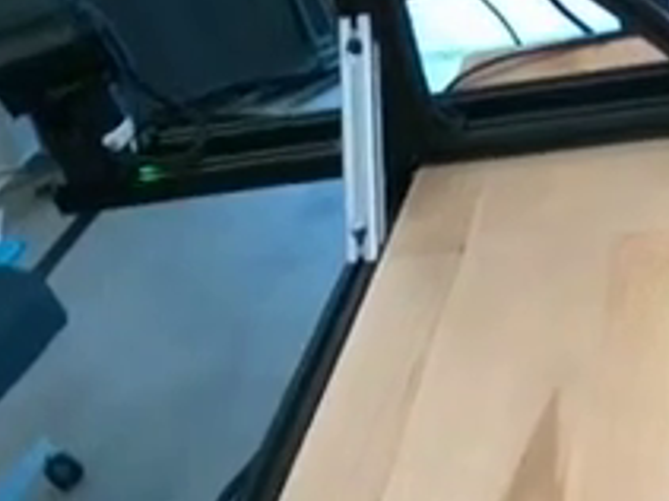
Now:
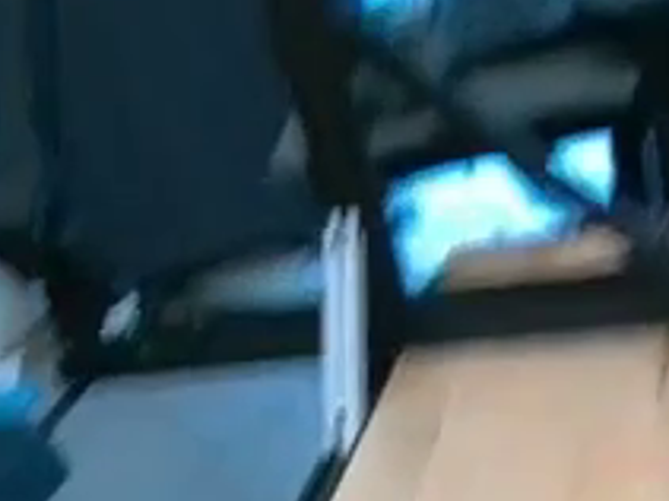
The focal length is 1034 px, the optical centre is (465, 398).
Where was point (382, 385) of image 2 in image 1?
[399, 206]
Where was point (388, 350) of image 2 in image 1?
[405, 168]
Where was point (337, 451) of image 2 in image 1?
[359, 267]
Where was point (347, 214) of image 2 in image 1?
[357, 25]
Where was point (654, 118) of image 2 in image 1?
out of view
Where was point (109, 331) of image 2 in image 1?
[105, 159]
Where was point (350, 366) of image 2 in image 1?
[369, 181]
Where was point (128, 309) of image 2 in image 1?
[124, 137]
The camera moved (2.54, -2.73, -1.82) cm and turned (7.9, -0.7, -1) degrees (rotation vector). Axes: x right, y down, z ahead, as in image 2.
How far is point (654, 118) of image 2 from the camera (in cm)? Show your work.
Same point in image 1: out of view, so can't triangulate
Depth by eye: about 98.9 cm
